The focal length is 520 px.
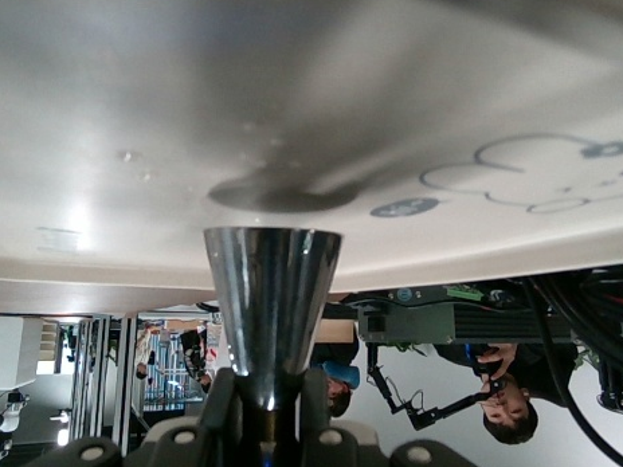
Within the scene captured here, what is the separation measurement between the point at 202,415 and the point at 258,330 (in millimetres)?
26

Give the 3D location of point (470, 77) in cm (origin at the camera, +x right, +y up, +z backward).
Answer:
(2.4, 2.4, -7.9)

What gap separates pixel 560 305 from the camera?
12.19 inches

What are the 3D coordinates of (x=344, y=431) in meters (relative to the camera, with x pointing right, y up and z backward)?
(0.008, -0.046, -0.122)

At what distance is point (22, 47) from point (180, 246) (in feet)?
0.569

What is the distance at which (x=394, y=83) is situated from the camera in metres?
0.081

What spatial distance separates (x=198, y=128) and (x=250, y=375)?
0.068m

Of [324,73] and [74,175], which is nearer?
[324,73]

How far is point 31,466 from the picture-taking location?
10.6cm

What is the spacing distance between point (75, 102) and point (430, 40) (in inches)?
2.33

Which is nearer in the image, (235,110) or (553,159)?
(235,110)

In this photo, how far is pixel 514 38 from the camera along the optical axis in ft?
0.224

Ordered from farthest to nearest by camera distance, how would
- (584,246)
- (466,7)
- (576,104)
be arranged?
(584,246) → (576,104) → (466,7)

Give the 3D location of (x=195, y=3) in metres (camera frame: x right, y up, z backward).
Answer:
(-0.014, 0.027, -0.061)

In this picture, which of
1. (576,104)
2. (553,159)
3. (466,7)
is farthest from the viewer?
(553,159)

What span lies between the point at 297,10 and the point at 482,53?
2.7cm

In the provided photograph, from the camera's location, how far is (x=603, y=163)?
118 millimetres

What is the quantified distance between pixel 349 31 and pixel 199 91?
0.029m

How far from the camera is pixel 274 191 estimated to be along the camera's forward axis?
144 millimetres

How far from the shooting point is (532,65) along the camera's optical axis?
0.246ft

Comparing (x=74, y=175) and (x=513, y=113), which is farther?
(x=74, y=175)

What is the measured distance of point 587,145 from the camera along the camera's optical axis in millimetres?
107

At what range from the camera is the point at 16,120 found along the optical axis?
0.310ft
